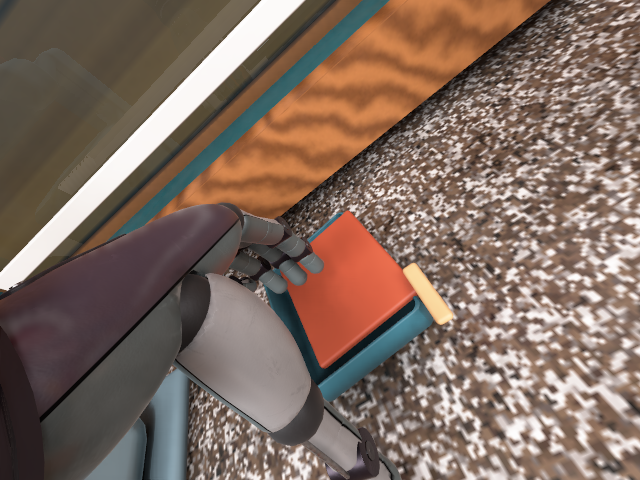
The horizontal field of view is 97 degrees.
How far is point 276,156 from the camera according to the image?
32.7 cm

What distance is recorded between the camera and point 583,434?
0.161m

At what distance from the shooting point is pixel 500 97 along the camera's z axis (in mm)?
313

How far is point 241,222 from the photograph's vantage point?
0.431 ft

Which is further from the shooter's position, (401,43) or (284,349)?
(401,43)

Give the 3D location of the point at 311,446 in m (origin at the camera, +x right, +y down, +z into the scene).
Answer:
(-0.003, 0.072, 0.100)

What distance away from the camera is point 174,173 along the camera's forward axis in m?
0.396

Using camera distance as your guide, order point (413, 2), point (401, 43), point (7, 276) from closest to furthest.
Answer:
1. point (413, 2)
2. point (401, 43)
3. point (7, 276)

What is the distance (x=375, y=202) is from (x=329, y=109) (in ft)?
0.380

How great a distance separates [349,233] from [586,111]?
0.234 meters

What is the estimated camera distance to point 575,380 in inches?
6.82

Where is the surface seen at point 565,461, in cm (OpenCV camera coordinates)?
(13.8, 12.4, 16.0)

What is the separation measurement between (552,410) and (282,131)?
12.50 inches

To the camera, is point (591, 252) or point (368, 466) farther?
point (591, 252)

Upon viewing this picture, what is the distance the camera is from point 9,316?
5.1 cm

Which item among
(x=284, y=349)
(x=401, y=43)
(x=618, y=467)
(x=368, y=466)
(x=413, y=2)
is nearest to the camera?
(x=284, y=349)

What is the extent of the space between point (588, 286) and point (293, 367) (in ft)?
0.704

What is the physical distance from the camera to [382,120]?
1.102 feet

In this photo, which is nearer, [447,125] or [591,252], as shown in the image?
[591,252]

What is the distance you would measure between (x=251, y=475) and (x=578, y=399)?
0.262 meters

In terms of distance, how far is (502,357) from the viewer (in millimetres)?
199

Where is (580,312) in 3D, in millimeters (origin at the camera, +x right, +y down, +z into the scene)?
(171, 48, 187)

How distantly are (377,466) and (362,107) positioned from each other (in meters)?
0.315
